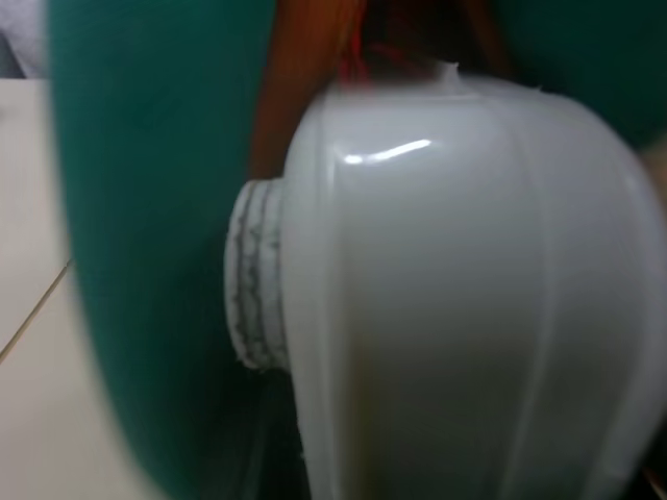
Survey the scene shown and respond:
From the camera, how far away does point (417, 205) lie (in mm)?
60

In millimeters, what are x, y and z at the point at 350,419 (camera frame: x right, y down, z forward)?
(3, 26, 63)

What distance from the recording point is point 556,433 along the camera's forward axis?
0.06 meters

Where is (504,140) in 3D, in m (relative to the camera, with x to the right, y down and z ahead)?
(0.026, -0.017, 0.063)

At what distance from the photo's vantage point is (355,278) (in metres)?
0.06

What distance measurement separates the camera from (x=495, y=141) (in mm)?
63

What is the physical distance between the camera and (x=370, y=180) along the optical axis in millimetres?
61

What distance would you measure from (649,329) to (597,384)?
1.1 cm

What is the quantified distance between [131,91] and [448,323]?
5.3 cm

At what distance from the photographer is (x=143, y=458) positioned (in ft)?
0.21

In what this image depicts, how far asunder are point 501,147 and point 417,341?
0.03 m

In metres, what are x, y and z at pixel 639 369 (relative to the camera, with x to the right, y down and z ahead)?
(0.046, 0.018, 0.061)

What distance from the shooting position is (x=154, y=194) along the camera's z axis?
58mm

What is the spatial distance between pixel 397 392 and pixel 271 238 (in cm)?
3.0

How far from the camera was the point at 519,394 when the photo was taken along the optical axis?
6.1cm

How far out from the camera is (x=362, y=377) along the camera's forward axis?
6.0 centimetres

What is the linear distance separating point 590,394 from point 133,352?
69 millimetres

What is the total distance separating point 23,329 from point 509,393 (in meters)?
0.36
